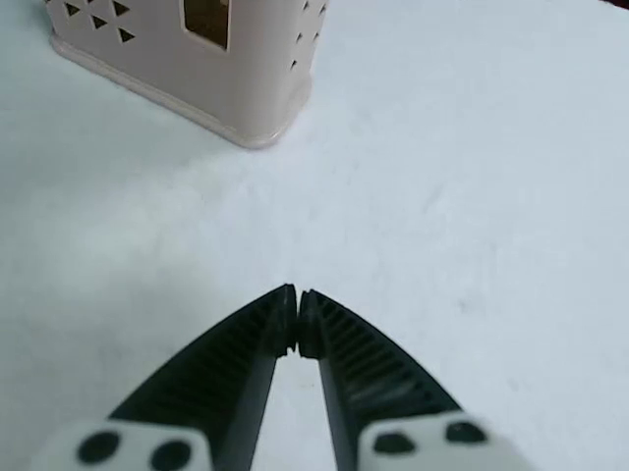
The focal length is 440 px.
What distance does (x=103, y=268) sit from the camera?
19.2 centimetres

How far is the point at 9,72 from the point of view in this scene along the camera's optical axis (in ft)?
0.744

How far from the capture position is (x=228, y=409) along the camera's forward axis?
86 mm

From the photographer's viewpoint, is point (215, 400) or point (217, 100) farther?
point (217, 100)

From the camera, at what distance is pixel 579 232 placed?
0.259 m

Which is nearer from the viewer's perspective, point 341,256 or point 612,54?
point 341,256

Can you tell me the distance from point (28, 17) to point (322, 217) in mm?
200

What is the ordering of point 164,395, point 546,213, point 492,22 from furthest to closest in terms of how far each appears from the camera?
point 492,22, point 546,213, point 164,395

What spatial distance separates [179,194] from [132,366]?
0.269ft

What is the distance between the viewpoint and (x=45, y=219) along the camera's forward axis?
19.6 centimetres

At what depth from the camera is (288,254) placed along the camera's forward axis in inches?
8.41

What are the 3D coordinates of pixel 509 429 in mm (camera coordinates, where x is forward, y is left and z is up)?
(197, -83, -86)

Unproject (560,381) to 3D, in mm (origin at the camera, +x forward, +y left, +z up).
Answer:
(213, -114, -70)

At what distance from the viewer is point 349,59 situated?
28.6 centimetres

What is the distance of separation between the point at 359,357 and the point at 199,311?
0.360 ft

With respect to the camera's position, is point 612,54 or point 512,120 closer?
point 512,120

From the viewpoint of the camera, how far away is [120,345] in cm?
17.9

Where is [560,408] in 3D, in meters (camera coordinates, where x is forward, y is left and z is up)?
(0.207, -0.110, -0.080)

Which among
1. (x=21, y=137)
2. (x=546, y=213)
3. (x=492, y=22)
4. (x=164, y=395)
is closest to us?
(x=164, y=395)

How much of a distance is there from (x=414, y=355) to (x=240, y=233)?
0.100 m

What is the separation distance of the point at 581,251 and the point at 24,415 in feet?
0.909

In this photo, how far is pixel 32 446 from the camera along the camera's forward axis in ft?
0.515

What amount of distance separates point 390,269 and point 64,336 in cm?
14.5
